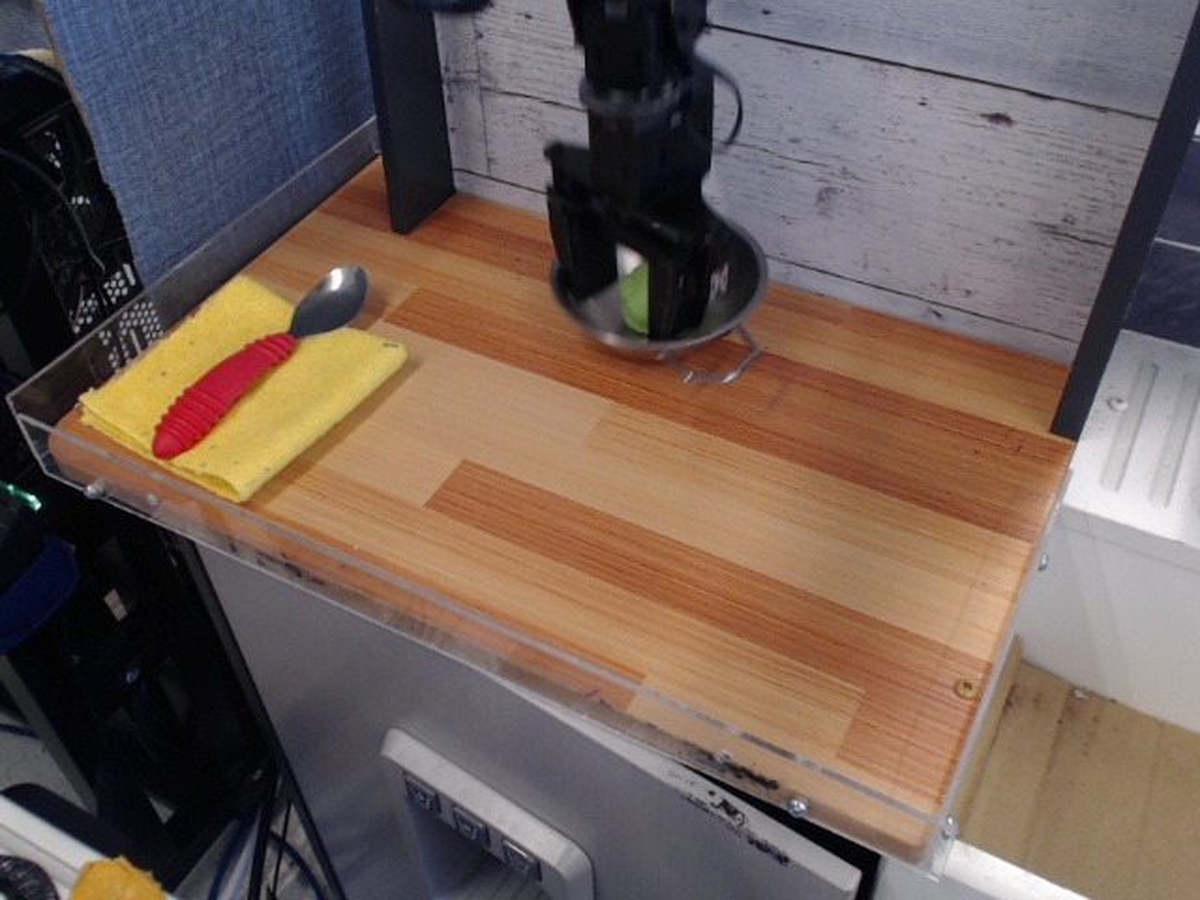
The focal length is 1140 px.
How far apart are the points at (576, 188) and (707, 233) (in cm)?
7.8
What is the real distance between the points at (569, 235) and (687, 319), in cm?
6.4
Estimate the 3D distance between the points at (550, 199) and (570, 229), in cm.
1.6
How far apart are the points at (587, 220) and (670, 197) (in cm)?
4.9
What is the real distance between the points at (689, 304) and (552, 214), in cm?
7.3
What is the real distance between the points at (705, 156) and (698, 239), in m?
0.048
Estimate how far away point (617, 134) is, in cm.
44.6
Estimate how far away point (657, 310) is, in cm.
48.0
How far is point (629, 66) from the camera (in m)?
0.426
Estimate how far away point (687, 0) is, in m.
0.419
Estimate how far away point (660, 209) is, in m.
0.460
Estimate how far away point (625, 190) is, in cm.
46.0
